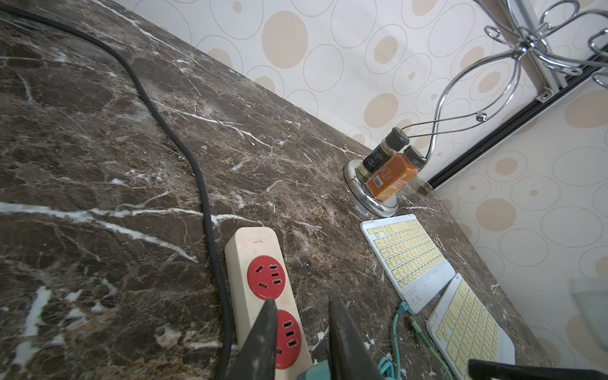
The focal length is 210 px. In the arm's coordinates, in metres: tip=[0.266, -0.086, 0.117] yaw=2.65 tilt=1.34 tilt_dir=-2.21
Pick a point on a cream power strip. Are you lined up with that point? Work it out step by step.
Cream power strip: at (258, 279)
Going straight down, the gripper lands at: (221, 361)
Error right in the picture ≈ 0.009 m
Error up in the picture ≈ 0.050 m
Picture right, in the arm's axes = (cos(yaw), sin(yaw)) = (cos(2.65), sin(2.65)) = (-0.882, 0.472)
Picture up, in the arm's axes = (-sin(yaw), cos(yaw)) = (-0.472, -0.882)
Move = error right · picture right + error up · picture up = 0.009 · (-0.882, 0.472) + 0.050 · (-0.472, -0.882) = (-0.032, -0.040) m
New position = tip + move = (0.266, -0.086) + (-0.032, -0.040) = (0.234, -0.126) m
Distance to move = √((-0.032)² + (-0.040)²) = 0.051 m
Lined up (within 0.02 m)? 0.051 ≥ 0.02, so no
